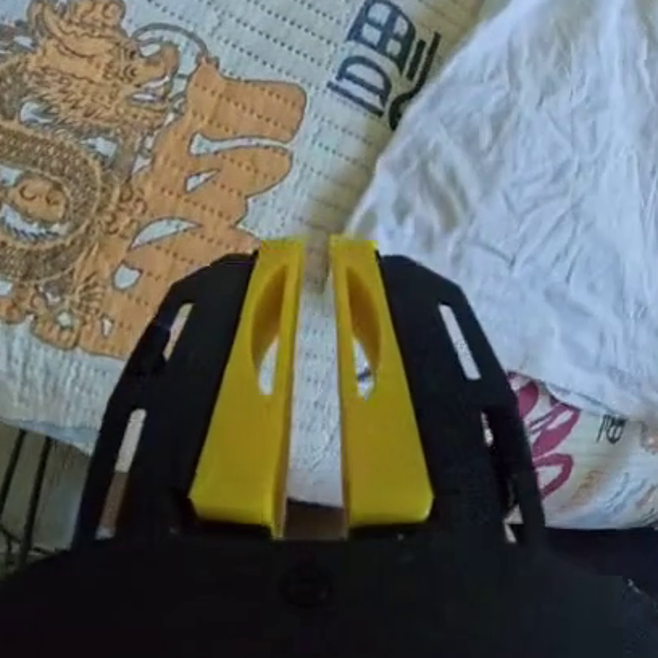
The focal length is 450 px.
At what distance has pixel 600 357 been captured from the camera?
0.348 m

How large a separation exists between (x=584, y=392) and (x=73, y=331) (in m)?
0.378

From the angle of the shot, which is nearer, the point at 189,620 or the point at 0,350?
the point at 189,620

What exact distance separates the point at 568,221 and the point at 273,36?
0.229 m

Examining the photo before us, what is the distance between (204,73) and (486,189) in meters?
0.172

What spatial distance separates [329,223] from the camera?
22.7cm

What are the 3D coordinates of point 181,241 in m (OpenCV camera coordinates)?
(-0.069, -0.039, 0.201)

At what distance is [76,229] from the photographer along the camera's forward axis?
0.597 feet

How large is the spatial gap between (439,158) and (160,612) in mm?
241

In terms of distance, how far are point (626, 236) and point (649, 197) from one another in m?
0.047

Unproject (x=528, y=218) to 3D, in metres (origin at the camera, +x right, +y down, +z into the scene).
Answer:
(0.128, -0.066, 0.269)

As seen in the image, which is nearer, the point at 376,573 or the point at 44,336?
the point at 376,573

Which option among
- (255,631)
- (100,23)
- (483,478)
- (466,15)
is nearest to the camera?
(255,631)

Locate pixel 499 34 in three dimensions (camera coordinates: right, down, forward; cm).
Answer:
(10.7, -17.3, 22.4)

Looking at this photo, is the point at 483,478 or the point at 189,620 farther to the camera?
the point at 483,478

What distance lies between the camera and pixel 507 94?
0.238 m

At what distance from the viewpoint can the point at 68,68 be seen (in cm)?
15.6

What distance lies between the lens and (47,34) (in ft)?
0.478

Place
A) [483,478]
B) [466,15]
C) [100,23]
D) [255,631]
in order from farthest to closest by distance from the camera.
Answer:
[466,15] > [100,23] > [483,478] > [255,631]

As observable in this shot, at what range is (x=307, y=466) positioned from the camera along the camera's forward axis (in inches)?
11.02

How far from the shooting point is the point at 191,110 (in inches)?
7.32

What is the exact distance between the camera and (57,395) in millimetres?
204

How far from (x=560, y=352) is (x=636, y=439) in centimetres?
25.1
